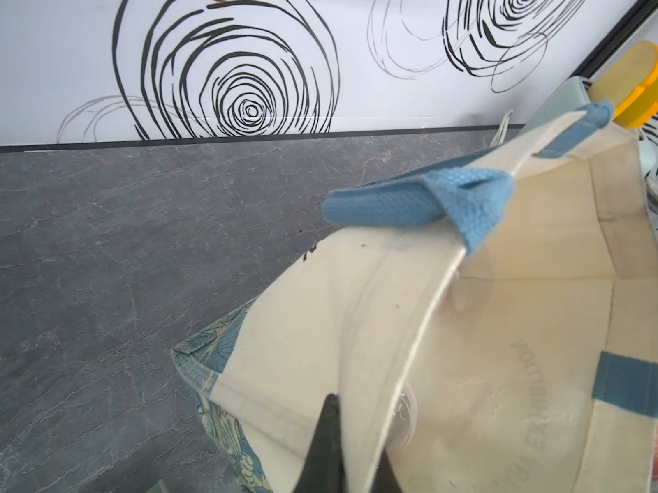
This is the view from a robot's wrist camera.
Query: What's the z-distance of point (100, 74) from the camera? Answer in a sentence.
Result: The distance between the lens and point (100, 74) is 0.361 meters.
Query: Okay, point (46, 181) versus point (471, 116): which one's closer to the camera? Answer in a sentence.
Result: Depth-wise, of point (46, 181) and point (471, 116), the nearer is point (46, 181).
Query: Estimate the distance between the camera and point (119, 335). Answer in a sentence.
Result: The photo places point (119, 335) at a depth of 0.284 meters.
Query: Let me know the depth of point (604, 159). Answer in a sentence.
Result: Point (604, 159) is at a depth of 0.214 meters.
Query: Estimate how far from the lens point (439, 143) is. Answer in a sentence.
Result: The photo places point (439, 143) at a depth of 0.569 meters.
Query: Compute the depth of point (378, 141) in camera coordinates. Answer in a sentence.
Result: Point (378, 141) lies at roughly 0.524 meters from the camera.
